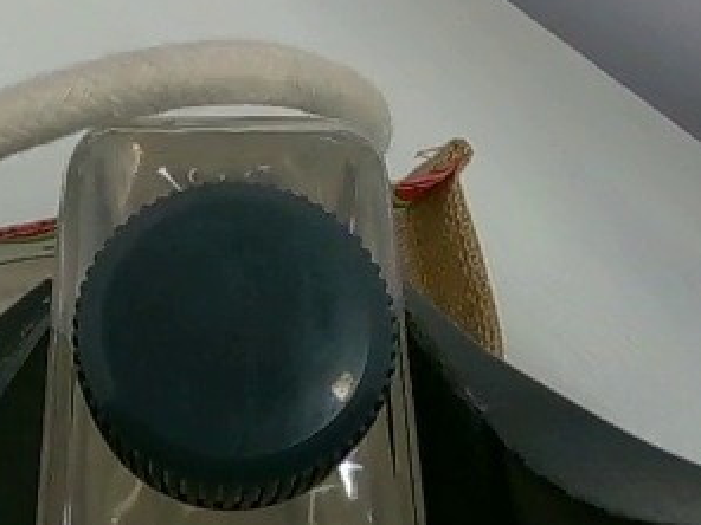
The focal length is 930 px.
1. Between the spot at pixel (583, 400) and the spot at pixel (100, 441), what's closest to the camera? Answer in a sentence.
Between the spot at pixel (583, 400) and the spot at pixel (100, 441), the lens is nearest to the spot at pixel (100, 441).
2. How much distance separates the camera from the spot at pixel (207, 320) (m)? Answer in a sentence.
Judging by eye, the spot at pixel (207, 320) is 0.097 meters from the camera.
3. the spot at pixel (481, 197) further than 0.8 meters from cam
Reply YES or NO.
NO
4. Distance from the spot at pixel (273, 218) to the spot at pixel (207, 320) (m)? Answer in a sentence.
The spot at pixel (273, 218) lies at a distance from the spot at pixel (207, 320) of about 0.014 meters.
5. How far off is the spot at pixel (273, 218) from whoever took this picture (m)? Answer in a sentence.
Measured from the camera, the spot at pixel (273, 218) is 0.102 meters away.
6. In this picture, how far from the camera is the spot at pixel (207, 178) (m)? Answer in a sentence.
In camera coordinates, the spot at pixel (207, 178) has a depth of 0.119 meters.
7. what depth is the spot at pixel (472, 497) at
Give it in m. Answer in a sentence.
The picture puts the spot at pixel (472, 497) at a depth of 0.100 meters.
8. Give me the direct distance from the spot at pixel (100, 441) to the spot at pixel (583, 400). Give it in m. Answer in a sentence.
The direct distance between the spot at pixel (100, 441) and the spot at pixel (583, 400) works out to 0.330 meters.
